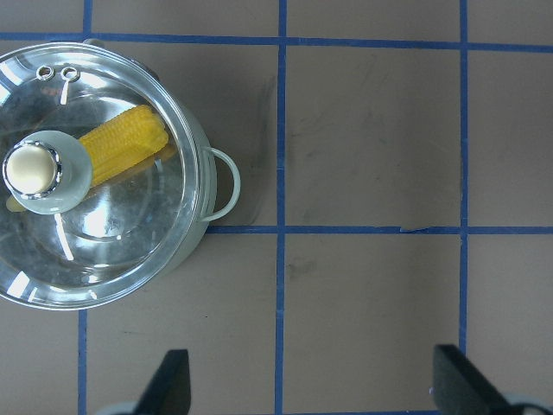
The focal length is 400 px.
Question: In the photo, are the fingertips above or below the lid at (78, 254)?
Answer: Below

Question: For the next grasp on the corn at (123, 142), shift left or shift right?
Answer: Left

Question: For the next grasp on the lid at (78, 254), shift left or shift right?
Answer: Left

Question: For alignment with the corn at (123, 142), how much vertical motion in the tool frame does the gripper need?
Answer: Up: 10.1 cm

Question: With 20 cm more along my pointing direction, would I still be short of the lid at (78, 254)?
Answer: Yep

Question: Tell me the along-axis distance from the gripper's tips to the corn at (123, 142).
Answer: 25.5 cm

